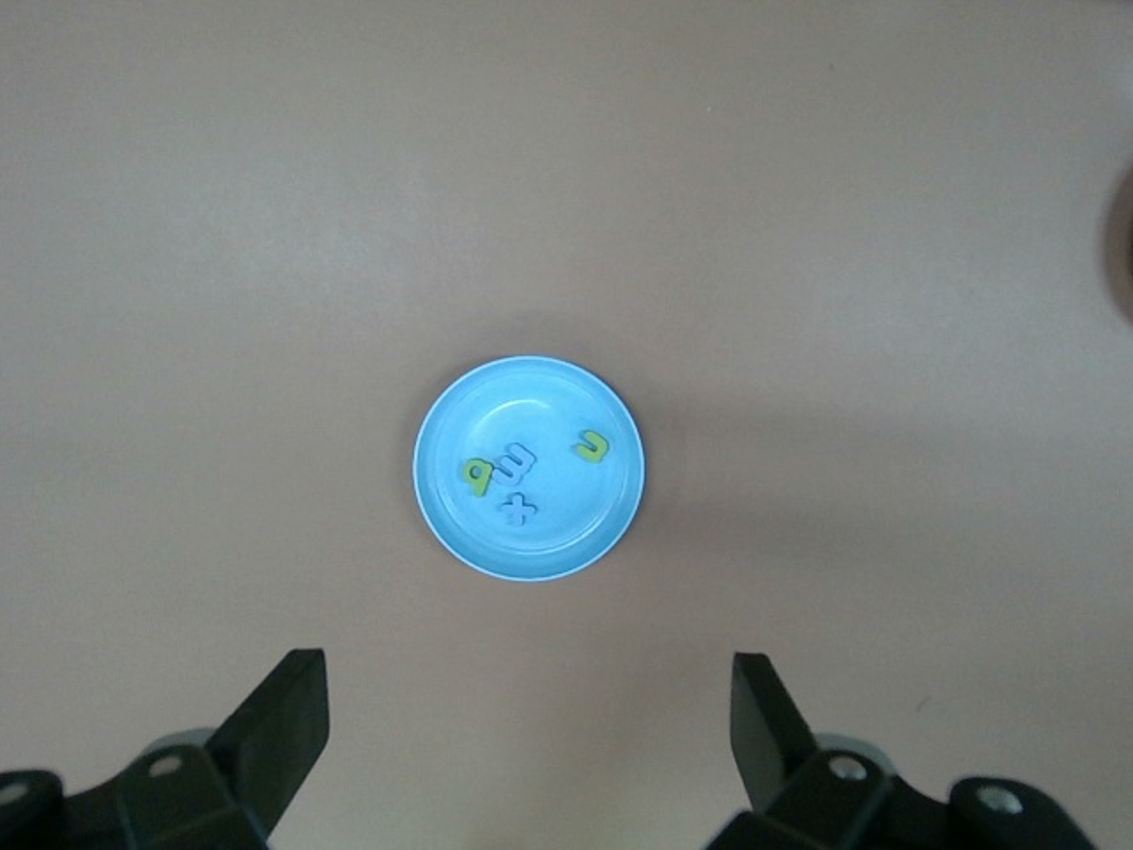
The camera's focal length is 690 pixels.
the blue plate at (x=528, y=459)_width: 8 inches
